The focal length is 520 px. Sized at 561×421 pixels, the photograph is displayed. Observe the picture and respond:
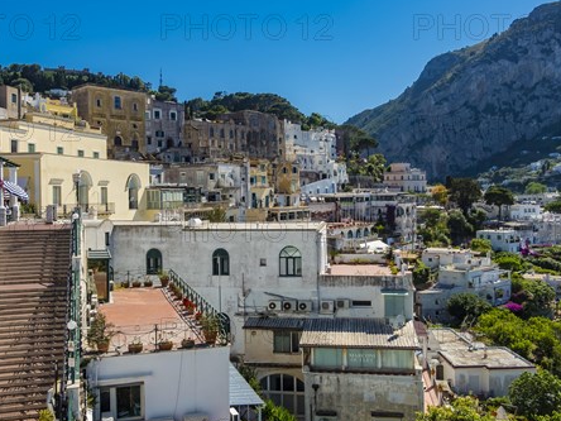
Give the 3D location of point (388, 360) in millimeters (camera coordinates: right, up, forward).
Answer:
(3901, -5417, 18835)

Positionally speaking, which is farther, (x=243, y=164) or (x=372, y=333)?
(x=243, y=164)

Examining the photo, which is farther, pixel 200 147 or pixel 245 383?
pixel 200 147

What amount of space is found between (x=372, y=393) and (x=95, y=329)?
428 inches

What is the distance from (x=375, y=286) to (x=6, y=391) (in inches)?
603

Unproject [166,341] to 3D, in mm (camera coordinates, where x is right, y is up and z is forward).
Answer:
(-2618, -3005, 11985)

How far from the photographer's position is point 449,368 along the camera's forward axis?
106 feet

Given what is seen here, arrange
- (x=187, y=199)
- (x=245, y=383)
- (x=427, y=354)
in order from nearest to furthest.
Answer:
(x=245, y=383) < (x=427, y=354) < (x=187, y=199)

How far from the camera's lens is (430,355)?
103ft

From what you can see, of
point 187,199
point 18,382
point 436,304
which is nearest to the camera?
point 18,382

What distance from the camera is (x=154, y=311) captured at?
15.8 m

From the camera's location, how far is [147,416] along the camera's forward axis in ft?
38.3

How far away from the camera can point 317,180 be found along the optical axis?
79.7 metres

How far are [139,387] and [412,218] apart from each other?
65278 mm

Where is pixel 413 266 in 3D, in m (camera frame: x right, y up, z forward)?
(14.51, -6.03, 56.45)

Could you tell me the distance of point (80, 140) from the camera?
31570 mm

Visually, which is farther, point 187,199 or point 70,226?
point 187,199

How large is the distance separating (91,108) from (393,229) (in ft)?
136

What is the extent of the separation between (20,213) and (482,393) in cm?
2749

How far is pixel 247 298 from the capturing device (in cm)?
2273

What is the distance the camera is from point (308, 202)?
6723cm

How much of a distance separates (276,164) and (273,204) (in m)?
7.78

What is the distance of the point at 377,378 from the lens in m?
18.7
